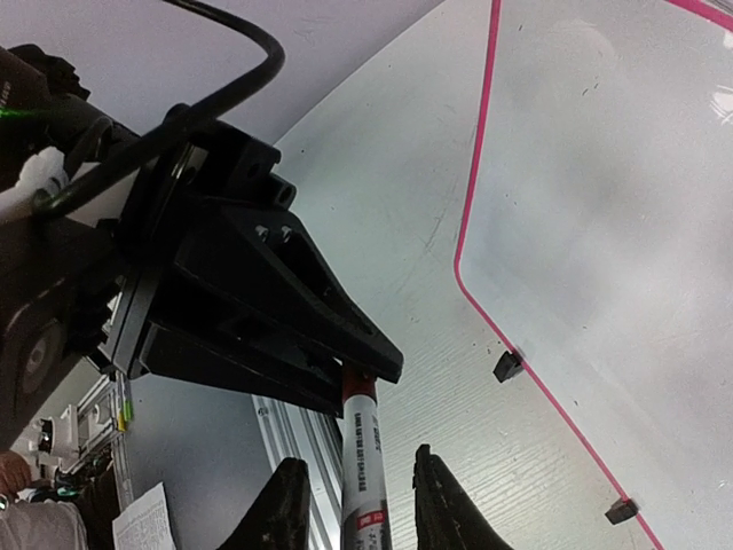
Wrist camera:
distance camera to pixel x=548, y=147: 18.5 centimetres
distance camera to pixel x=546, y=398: 30.3 centimetres
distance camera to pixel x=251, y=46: 53.9 centimetres
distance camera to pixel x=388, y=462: 36.6 centimetres
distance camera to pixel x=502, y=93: 19.7 centimetres
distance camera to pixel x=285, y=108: 64.7 centimetres
